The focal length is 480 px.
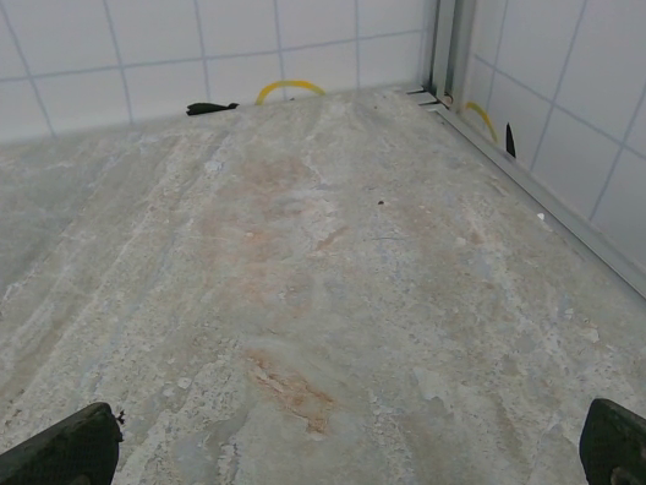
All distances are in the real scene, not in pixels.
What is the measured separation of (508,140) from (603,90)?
12.1cm

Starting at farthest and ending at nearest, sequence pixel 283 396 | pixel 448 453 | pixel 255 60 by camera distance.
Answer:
pixel 255 60 → pixel 283 396 → pixel 448 453

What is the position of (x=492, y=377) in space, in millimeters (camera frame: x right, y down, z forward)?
(76, 61, 212)

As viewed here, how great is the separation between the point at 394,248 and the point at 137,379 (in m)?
0.154

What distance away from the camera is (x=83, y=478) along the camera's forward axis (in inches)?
3.32

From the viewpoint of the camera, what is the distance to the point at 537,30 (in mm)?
384

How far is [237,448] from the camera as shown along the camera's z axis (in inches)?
7.52

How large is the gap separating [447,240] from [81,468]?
237 millimetres

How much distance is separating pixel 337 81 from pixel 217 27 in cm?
12.9

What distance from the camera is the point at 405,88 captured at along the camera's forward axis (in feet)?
1.652

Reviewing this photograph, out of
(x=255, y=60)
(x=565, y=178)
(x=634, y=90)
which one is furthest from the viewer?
(x=255, y=60)

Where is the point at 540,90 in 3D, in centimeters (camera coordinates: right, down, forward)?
(18.2, -12.8, 39.5)

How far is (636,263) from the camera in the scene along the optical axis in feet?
1.087

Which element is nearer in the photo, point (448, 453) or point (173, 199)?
point (448, 453)

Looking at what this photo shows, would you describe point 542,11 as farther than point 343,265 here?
Yes

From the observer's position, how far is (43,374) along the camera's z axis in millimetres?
223

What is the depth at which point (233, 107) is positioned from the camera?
484 mm

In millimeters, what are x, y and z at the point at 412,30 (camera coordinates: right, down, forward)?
(91, -215, 485)

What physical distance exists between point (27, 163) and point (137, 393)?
0.255 m

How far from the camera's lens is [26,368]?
0.742 ft

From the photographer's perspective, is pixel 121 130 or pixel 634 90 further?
pixel 121 130

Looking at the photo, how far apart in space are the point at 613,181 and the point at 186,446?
330mm

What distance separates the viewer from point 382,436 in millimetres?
192
